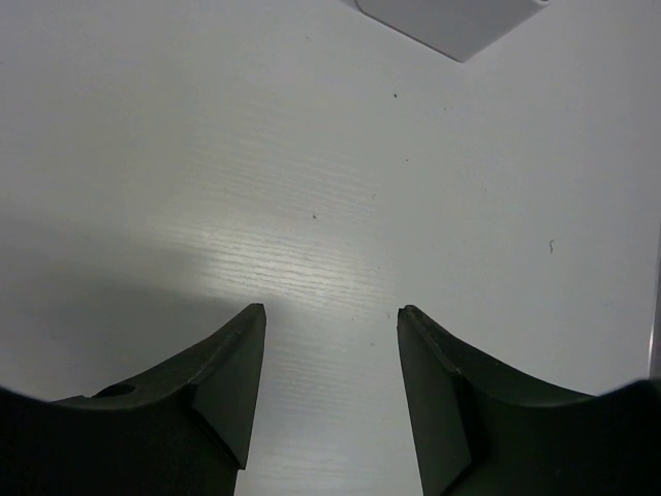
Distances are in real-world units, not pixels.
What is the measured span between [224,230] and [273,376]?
85 millimetres

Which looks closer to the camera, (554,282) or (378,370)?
(378,370)

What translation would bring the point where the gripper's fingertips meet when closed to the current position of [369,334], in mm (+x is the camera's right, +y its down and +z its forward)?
(22, 28, 99)

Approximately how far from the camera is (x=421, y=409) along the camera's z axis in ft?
0.35

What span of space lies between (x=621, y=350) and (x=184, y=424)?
368mm

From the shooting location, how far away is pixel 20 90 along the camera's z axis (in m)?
0.19

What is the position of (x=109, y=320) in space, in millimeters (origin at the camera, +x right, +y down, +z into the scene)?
(-112, 33, 198)

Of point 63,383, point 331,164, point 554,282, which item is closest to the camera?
point 63,383

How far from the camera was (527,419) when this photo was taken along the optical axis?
50mm

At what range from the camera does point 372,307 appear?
249 mm

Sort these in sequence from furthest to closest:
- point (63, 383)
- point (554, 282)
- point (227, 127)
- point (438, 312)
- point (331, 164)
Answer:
point (554, 282), point (438, 312), point (331, 164), point (227, 127), point (63, 383)

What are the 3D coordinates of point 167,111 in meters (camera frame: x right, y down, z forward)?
(-0.089, -0.075, 0.212)

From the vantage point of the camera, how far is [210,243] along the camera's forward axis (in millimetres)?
217

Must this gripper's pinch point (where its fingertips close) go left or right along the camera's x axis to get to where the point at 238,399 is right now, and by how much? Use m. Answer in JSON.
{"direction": "left", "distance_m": 0.023}

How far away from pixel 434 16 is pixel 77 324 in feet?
0.86

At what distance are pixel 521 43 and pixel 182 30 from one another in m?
0.24

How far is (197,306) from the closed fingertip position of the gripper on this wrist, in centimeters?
9.6

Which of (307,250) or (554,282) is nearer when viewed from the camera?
(307,250)

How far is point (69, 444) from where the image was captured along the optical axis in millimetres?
44

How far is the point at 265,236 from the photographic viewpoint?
22.8 centimetres

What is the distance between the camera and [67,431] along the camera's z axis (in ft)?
0.14

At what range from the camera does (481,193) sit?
0.930 ft

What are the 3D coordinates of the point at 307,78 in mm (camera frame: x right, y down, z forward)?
(-18, -104, 241)

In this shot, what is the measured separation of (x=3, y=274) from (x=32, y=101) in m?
0.08

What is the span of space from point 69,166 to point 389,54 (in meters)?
0.20

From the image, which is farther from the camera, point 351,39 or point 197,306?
point 351,39

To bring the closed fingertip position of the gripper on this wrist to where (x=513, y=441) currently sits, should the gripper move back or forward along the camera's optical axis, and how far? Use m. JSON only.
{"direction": "back", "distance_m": 0.095}
